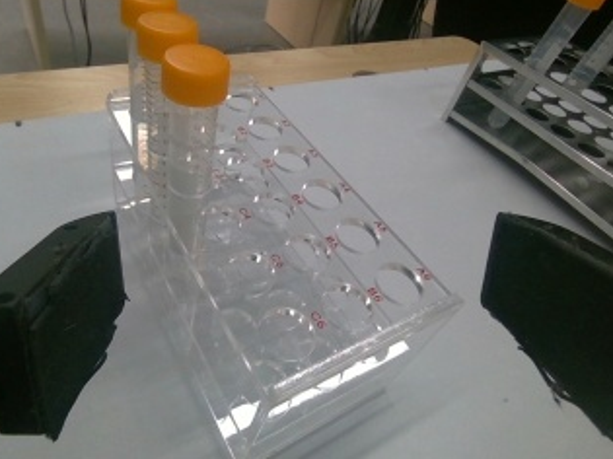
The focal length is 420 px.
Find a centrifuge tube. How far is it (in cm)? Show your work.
Position in the image: (193, 65)
Edges: (195, 45), (195, 251)
Size in pixels = 251 - 45 = 206 px
Physical size: about 6.7 cm
Depth = focal length * physical size / size in pixels = 420 * 6.7 / 206 = 13.7 cm
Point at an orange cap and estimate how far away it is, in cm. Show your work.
Position in the image: (168, 28)
Edges: (139, 37), (197, 37)
Size in pixels = 197 - 139 = 58 px
Physical size: about 1.9 cm
Depth = focal length * physical size / size in pixels = 420 * 1.9 / 58 = 13.8 cm
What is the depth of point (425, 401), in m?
0.193
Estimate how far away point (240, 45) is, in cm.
199.3
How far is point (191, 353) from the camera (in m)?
0.171
